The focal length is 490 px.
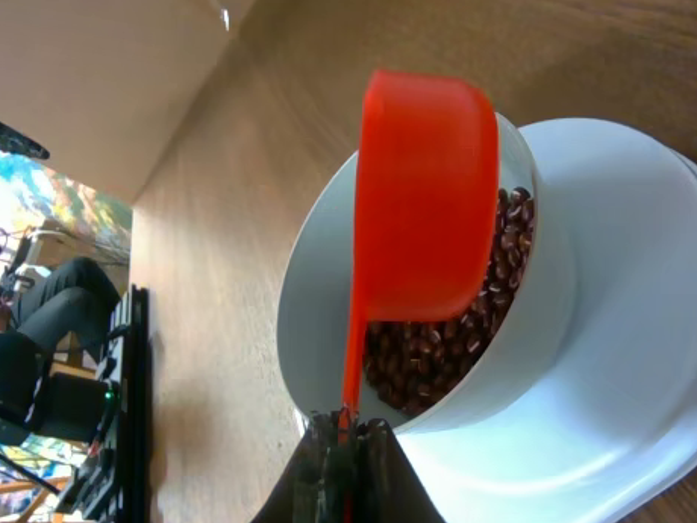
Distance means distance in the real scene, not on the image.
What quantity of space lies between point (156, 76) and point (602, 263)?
0.890 metres

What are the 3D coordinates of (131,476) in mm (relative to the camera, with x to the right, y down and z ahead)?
(-198, 197, 449)

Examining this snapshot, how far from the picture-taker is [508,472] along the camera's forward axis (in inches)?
6.28

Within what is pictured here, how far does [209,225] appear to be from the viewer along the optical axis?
23.05 inches

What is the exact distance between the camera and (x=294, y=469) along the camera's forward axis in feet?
0.233

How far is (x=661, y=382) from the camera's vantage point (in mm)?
135

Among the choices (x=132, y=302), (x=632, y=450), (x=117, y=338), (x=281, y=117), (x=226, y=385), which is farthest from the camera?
(x=132, y=302)

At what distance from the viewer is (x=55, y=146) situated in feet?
2.911

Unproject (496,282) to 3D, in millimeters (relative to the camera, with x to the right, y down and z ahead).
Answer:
(55, 8, 183)

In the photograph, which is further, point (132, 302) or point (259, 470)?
point (132, 302)

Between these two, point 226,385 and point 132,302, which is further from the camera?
point 132,302

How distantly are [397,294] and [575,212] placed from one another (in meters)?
0.099

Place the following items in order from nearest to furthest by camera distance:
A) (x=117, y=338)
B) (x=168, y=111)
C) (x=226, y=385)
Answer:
(x=226, y=385)
(x=117, y=338)
(x=168, y=111)

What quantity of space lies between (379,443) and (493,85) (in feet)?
0.880

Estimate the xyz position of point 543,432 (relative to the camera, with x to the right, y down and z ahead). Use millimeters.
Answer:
(62, 54, 154)

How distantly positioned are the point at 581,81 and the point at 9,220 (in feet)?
9.066

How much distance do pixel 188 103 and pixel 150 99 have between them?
6.5 cm

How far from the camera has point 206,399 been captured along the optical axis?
1.392 ft

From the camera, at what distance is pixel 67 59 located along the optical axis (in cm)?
81.8

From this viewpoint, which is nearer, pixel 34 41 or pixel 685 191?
pixel 685 191

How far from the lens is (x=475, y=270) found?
101 mm

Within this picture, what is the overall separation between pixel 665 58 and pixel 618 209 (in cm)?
10.7

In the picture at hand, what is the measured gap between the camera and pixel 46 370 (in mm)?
487
